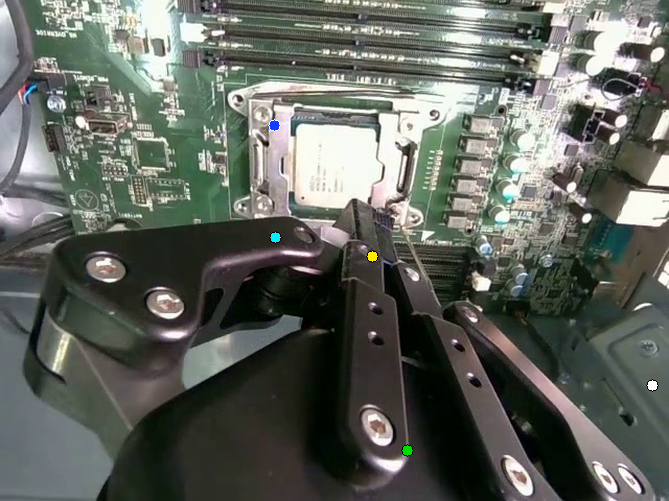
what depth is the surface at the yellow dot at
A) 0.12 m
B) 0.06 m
A
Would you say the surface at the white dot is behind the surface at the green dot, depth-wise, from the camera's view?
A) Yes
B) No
A
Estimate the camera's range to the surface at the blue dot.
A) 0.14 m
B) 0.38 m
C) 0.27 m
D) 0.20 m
D
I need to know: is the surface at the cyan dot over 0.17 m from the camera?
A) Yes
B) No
B
